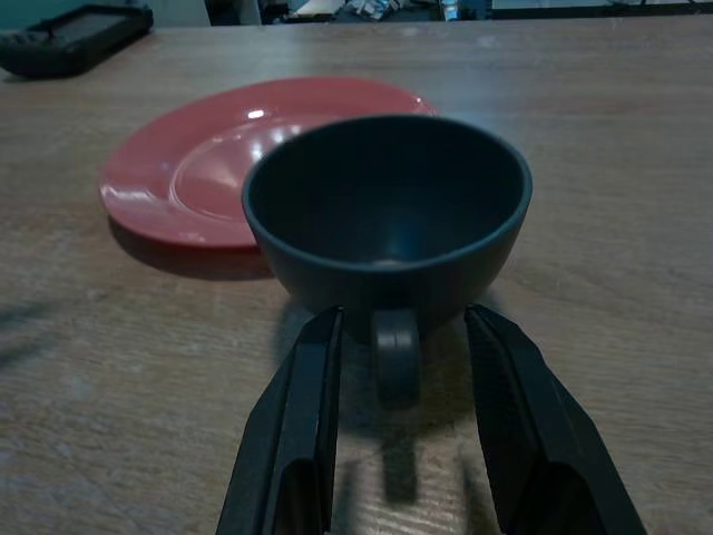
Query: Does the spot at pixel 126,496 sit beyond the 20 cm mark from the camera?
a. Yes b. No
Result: b
